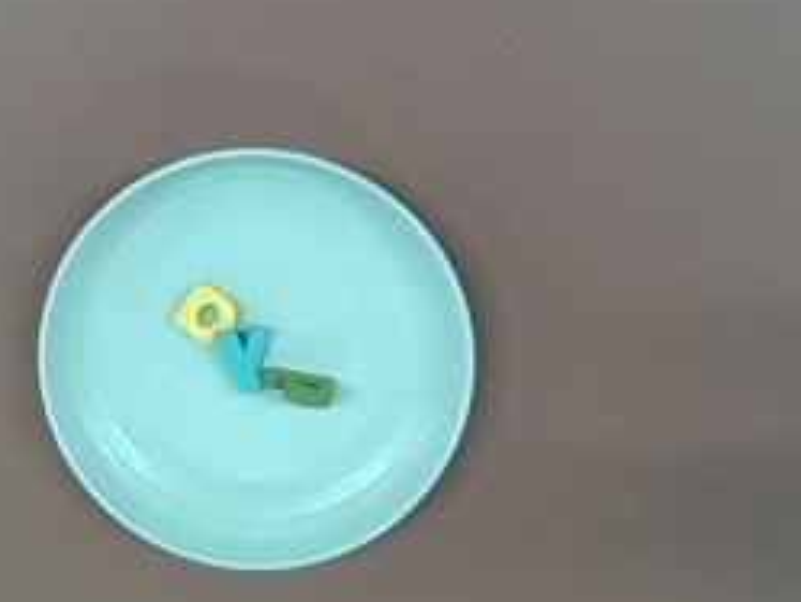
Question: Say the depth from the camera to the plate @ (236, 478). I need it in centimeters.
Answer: 60.1

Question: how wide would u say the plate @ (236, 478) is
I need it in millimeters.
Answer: 199

